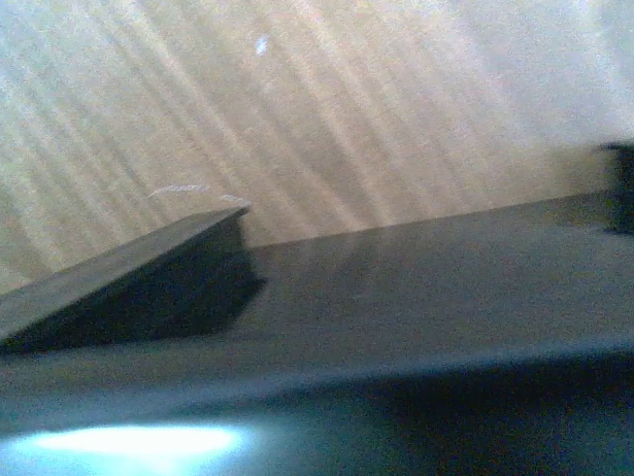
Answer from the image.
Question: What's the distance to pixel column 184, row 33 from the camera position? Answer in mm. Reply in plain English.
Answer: In this image, the depth of pixel column 184, row 33 is roughly 89 mm.

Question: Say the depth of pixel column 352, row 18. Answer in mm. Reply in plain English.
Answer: From the viewpoint of this photo, pixel column 352, row 18 is 85 mm away.

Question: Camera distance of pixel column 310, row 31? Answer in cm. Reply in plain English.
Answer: Seen from the camera, pixel column 310, row 31 lies at a depth of 8.7 cm.

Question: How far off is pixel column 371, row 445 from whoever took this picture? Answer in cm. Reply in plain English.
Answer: The z-distance from the camera to pixel column 371, row 445 is 3.1 cm.

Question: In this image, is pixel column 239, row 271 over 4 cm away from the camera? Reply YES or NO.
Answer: YES.

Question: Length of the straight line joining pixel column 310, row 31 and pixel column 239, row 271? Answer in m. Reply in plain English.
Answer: Measured point to point, pixel column 310, row 31 and pixel column 239, row 271 are 0.054 m apart.

